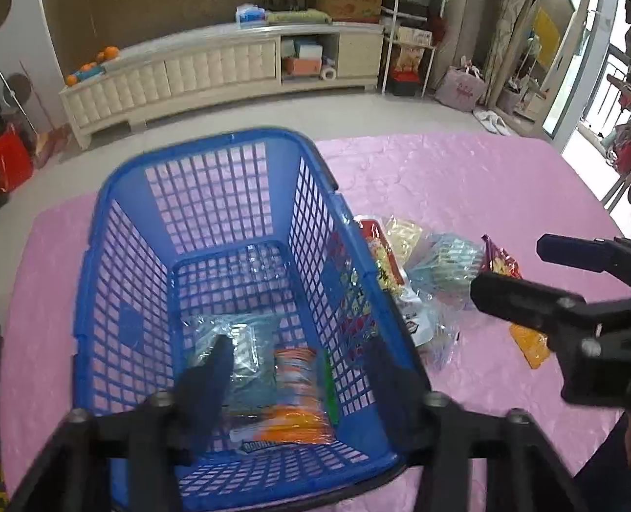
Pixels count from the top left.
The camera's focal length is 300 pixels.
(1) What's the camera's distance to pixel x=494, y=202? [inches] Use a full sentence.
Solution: From the lens, pixel x=494, y=202 is about 15.9 inches away.
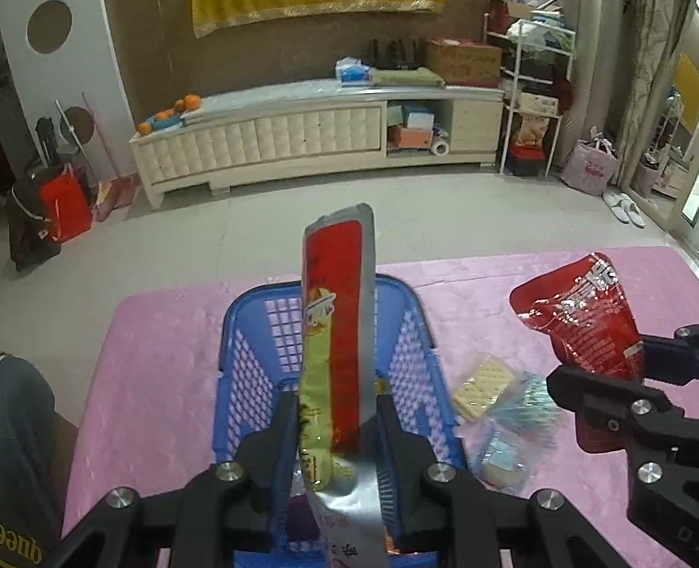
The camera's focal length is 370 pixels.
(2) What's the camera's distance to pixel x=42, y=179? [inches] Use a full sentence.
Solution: From the lens, pixel x=42, y=179 is about 48.9 inches away.
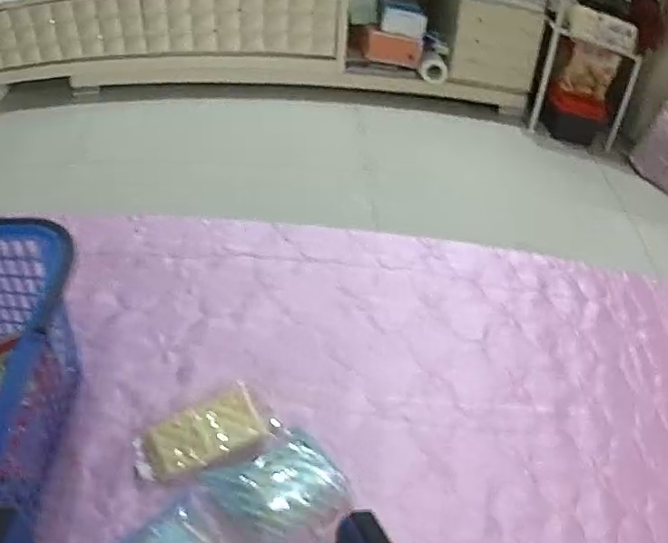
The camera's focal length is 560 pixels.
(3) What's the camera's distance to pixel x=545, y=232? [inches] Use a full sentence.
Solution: From the lens, pixel x=545, y=232 is about 52.3 inches away.
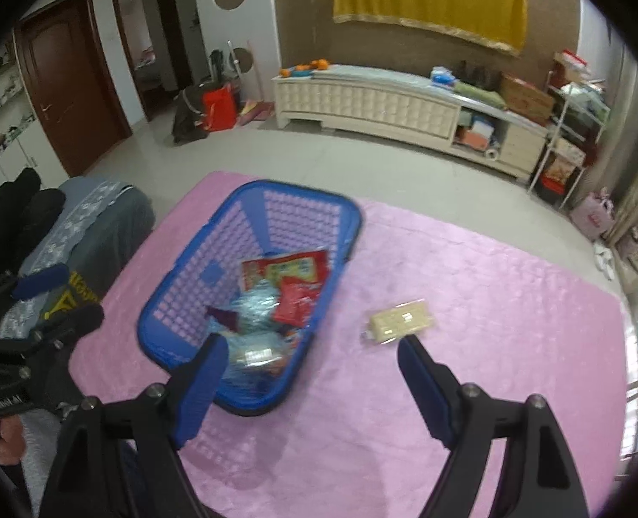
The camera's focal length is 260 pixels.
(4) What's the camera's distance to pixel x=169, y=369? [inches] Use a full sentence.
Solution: From the lens, pixel x=169, y=369 is about 7.5 inches away.
